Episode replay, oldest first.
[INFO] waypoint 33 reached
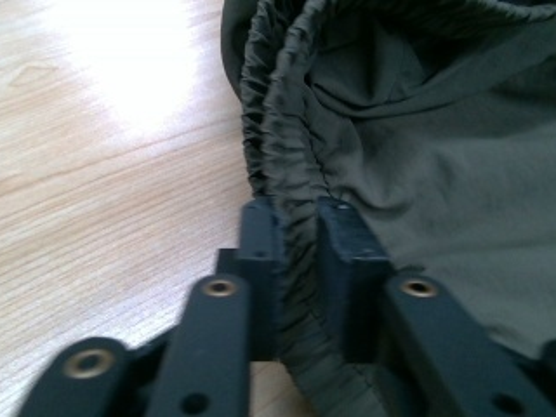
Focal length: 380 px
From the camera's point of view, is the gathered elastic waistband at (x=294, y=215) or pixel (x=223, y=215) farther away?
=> Pixel (x=223, y=215)
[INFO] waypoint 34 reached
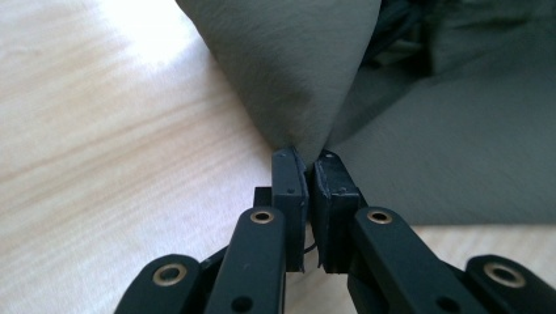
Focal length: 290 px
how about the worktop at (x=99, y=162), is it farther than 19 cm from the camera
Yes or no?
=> No
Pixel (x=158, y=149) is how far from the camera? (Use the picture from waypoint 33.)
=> Approximately 15.5 cm
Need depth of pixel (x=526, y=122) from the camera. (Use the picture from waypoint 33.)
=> Approximately 17.8 cm
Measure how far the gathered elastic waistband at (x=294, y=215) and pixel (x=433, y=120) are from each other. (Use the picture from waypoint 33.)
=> Approximately 10.1 cm
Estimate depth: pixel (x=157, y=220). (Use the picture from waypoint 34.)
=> Approximately 11.0 cm
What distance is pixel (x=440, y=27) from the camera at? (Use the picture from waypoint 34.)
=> Approximately 13.8 cm
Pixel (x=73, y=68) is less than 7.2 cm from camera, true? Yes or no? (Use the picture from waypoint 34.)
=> No
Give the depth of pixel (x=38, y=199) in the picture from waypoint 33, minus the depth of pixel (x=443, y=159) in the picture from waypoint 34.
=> 2.7 cm
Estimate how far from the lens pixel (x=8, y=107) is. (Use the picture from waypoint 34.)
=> Approximately 12.6 cm
